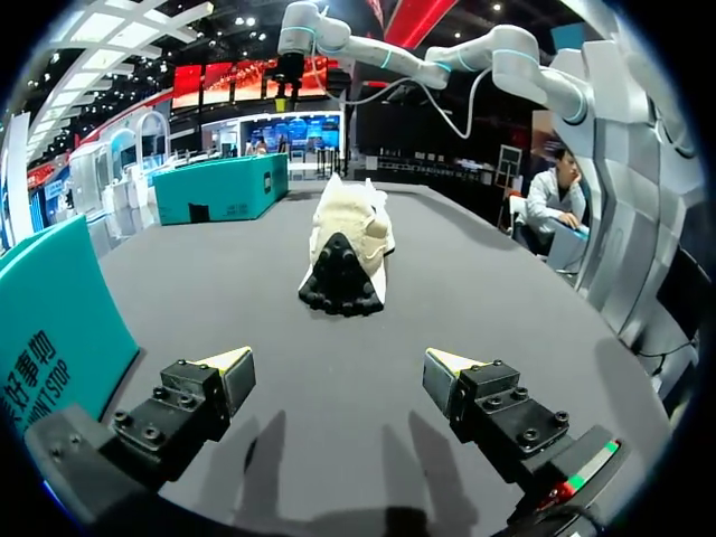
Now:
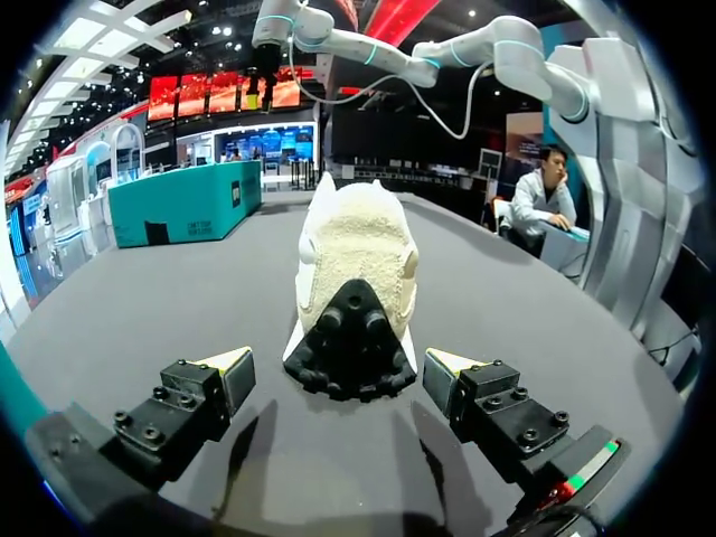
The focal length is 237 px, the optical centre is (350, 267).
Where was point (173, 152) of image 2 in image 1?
[199, 138]
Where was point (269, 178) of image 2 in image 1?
[295, 165]
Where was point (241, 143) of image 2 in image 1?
[267, 131]
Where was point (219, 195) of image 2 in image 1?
[254, 185]
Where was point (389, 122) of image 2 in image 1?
[413, 115]
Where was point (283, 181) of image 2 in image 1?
[309, 169]
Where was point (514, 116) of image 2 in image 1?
[539, 113]
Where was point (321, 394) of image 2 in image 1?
[320, 315]
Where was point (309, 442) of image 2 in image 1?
[307, 339]
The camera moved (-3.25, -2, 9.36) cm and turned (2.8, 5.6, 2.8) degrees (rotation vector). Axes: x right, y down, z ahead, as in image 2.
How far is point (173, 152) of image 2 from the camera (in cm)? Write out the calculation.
In image 1: (199, 138)
Lens distortion: too large to triangulate
Depth by eye ≈ 395.9 cm
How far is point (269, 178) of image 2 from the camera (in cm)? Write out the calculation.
In image 1: (295, 165)
Lens distortion: too large to triangulate
Depth by eye ≈ 533.2 cm
